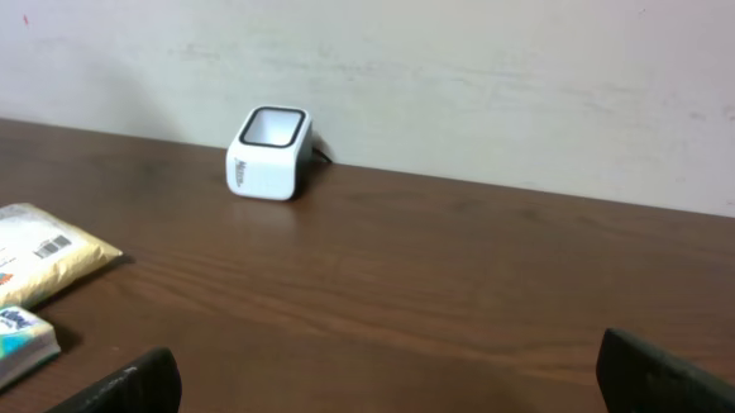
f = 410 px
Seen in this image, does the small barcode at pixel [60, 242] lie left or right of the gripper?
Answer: left
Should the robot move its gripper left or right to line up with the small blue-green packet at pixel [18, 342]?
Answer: left
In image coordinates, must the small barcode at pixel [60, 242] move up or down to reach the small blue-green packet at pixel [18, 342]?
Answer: down
